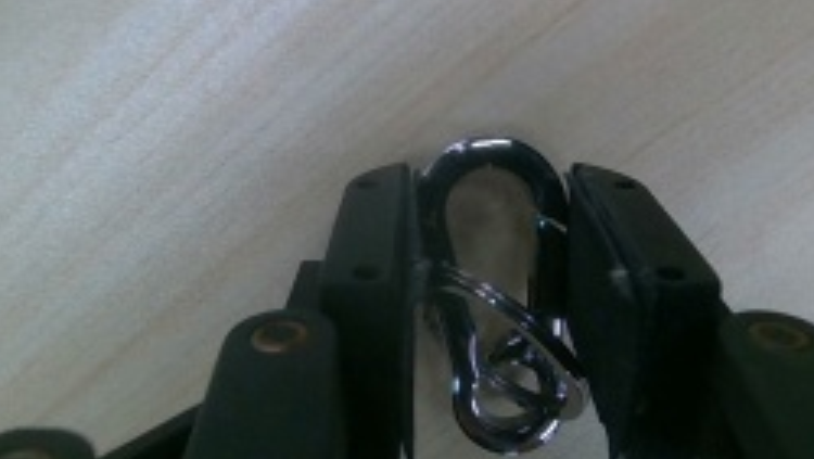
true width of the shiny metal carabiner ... 1.8 cm
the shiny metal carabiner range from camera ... 10.0 cm
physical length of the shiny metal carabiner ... 4.3 cm
